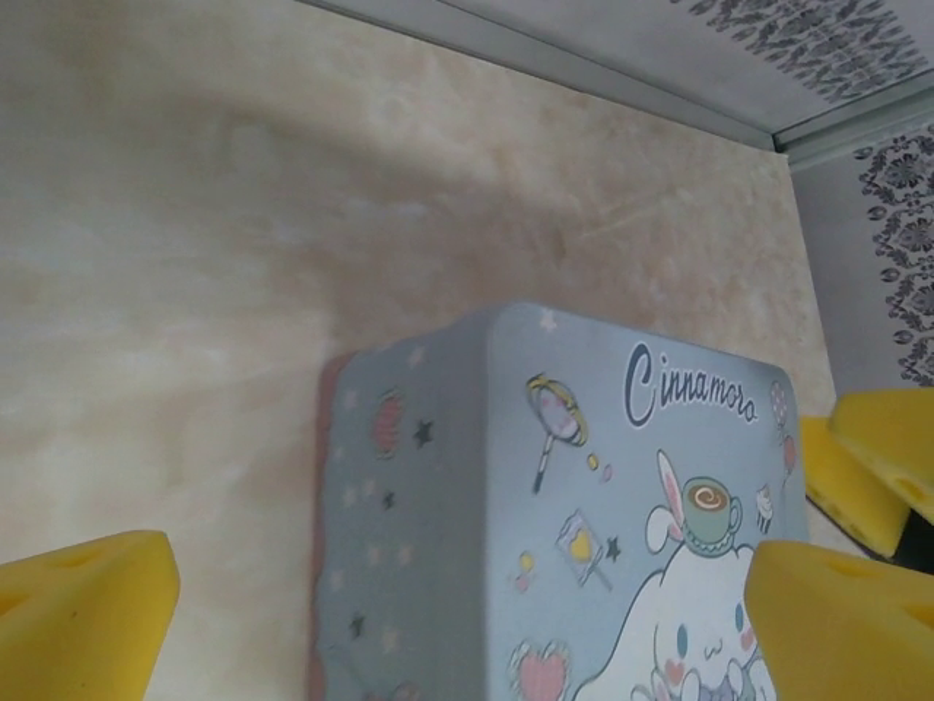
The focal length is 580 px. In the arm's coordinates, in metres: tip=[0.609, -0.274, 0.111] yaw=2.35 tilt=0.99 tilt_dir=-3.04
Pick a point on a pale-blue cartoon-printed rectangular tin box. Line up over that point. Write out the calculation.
Pale-blue cartoon-printed rectangular tin box: pixel (552, 488)
Going straight down, the gripper lands at: (246, 540)
Offset right in the image ≈ 0.035 m
Offset up in the image ≈ 0.013 m
Image right, in the arm's axes = (cos(yaw), sin(yaw)) = (cos(2.35), sin(2.35)) = (-0.703, 0.711)
Image up, in the arm's axes = (-sin(yaw), cos(yaw)) = (-0.711, -0.703)
Move = offset right × image right + offset up × image up = 0.035 × (-0.703, 0.711) + 0.013 × (-0.711, -0.703) = (-0.034, 0.016) m
Goal = tip + move = (0.609, -0.274) + (-0.034, 0.016) = (0.575, -0.258) m
Length of the move = √((-0.034)² + 0.016²) = 0.038 m
Already lined up (within 0.02 m)? 0.038 ≥ 0.02, so no
